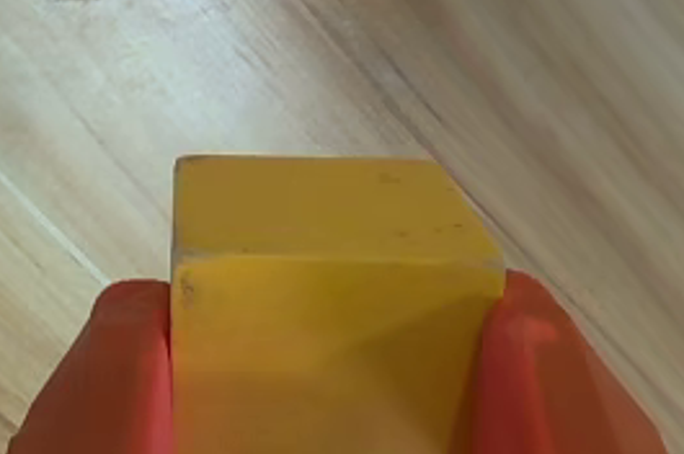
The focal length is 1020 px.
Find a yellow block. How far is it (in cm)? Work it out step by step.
Location: (336, 279)
Opposite edges: (171, 336), (473, 341)
Size in pixels = √((473 - 171)² + (341 - 336)²) = 302 px
Actual size ≈ 3.9 cm
Depth = focal length · actual size / size in pixels = 1020 · 3.9 / 302 = 13.2 cm
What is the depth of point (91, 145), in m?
0.279
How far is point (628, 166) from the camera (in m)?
0.273
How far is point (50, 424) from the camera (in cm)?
11.0
